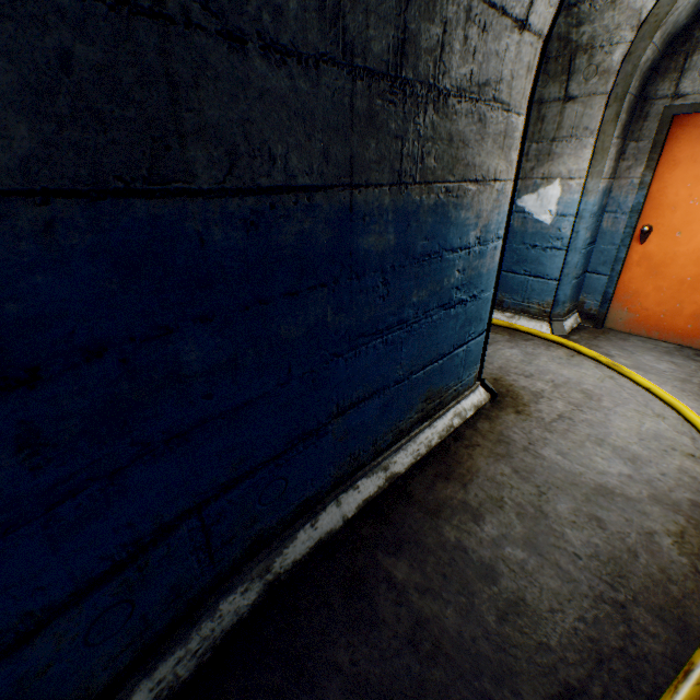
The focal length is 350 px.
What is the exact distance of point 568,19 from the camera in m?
2.90

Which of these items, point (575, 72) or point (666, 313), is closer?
point (575, 72)

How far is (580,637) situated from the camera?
1378mm

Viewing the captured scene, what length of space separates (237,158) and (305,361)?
2.35 feet

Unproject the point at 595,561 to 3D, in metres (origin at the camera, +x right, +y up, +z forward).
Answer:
(1.16, -1.00, 1.65)

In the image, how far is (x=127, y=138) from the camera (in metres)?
0.76

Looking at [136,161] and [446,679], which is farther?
[446,679]

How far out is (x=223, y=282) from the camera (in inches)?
40.1

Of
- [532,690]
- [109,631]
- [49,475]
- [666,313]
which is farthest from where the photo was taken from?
[666,313]

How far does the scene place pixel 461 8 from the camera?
1.35 metres

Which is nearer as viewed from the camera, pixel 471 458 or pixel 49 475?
pixel 49 475

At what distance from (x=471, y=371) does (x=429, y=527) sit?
120 cm

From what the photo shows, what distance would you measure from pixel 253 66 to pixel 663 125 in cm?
416

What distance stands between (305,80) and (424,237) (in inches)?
33.5

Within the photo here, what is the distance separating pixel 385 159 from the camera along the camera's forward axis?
4.38 feet

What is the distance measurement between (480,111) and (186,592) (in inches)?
93.3

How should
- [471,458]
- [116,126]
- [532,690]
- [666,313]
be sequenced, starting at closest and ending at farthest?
[116,126]
[532,690]
[471,458]
[666,313]

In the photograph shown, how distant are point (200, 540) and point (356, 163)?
57.1 inches

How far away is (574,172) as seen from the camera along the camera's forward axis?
3.38 m

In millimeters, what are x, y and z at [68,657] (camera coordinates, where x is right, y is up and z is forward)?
(-768, -840, 955)

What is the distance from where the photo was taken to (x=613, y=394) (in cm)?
291

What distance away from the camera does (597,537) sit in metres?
1.76

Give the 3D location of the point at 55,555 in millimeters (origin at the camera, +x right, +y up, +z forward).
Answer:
(-724, -504, 859)
